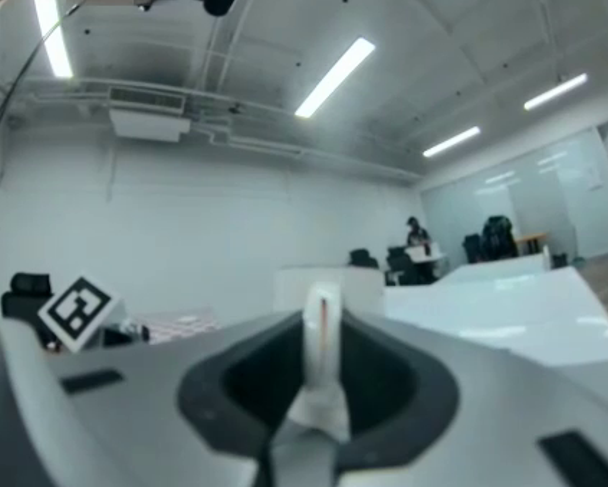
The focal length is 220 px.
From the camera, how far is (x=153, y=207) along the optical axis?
2.642 meters

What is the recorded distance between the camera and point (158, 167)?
273.6 cm

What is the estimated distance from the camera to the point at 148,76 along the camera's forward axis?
2014 millimetres

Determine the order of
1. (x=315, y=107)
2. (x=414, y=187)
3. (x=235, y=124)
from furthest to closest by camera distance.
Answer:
(x=414, y=187) > (x=235, y=124) > (x=315, y=107)

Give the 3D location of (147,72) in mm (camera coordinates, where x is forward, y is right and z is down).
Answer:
(1935, -2105, -2099)

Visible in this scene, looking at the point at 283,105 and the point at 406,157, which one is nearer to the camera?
the point at 283,105

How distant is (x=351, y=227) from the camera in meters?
4.162

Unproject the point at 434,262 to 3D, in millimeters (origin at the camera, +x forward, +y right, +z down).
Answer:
(3465, 2292, 390)

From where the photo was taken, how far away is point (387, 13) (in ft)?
5.163

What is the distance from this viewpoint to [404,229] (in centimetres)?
495.7

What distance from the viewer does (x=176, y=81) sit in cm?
220.2

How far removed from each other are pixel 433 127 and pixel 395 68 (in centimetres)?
216.1

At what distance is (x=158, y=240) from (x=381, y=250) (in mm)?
3996

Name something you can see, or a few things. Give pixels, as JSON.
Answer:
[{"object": "thin white strip", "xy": [321, 326]}]

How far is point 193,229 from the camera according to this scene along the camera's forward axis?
2.871m

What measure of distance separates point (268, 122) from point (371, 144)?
2.558 metres

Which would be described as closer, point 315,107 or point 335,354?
point 335,354

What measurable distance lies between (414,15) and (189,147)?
3.732 m
